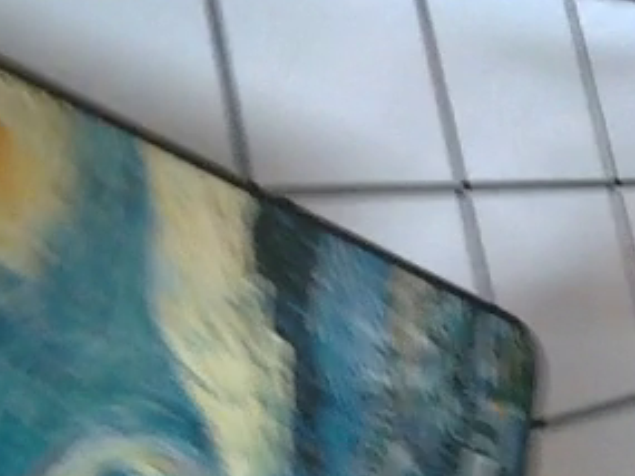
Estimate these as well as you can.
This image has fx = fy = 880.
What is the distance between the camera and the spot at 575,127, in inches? About 16.0 in
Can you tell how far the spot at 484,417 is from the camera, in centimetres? About 21.5 cm
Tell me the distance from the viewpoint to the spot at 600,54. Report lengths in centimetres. About 43.4 cm
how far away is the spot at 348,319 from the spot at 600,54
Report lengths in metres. About 0.289 m
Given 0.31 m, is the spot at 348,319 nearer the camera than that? Yes
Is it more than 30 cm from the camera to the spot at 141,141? No
